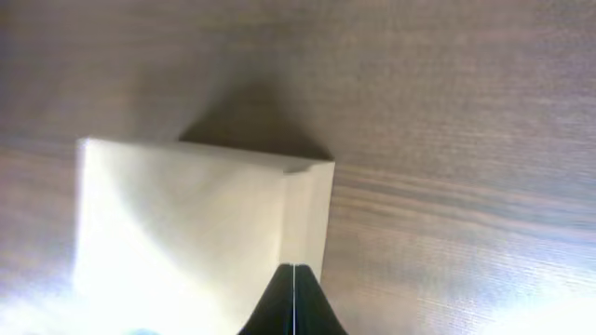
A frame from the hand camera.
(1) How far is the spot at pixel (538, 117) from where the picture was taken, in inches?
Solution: 8.2 in
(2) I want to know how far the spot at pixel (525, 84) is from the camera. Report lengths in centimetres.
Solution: 21.1 cm
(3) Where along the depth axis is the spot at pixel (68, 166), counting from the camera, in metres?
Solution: 0.437 m
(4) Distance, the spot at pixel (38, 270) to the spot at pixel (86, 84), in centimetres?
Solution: 31.9 cm
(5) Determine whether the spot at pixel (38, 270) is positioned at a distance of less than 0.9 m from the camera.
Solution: yep
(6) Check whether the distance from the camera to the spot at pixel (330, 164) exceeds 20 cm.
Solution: yep
